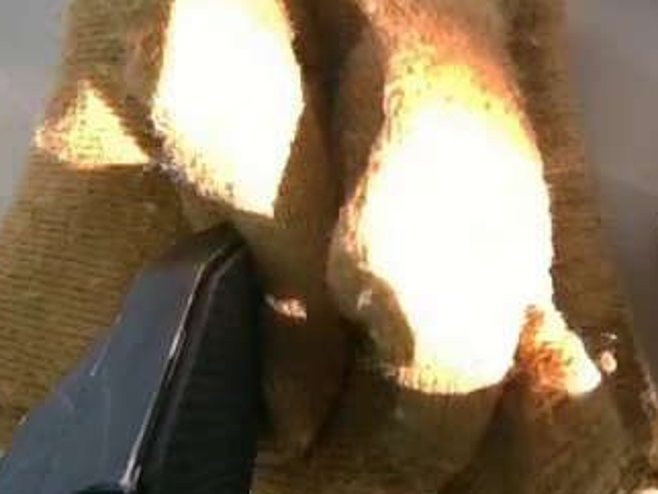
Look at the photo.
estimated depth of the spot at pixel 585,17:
115 mm
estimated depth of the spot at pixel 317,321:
87 mm
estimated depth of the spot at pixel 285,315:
88 mm
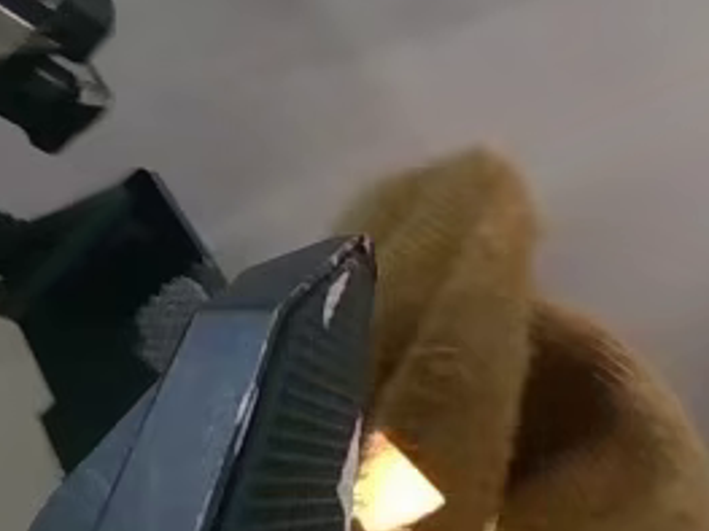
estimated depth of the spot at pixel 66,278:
169 mm
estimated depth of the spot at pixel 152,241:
165 mm
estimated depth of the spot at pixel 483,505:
125 mm
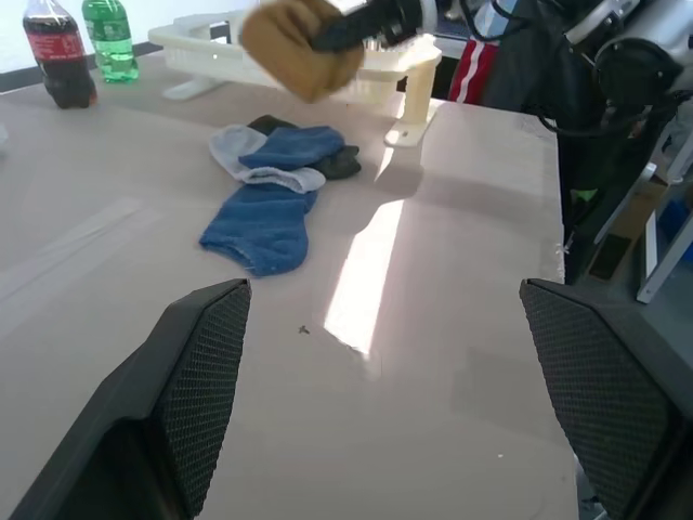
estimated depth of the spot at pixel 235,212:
402 mm
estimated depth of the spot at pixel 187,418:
67 mm
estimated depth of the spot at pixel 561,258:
402 mm
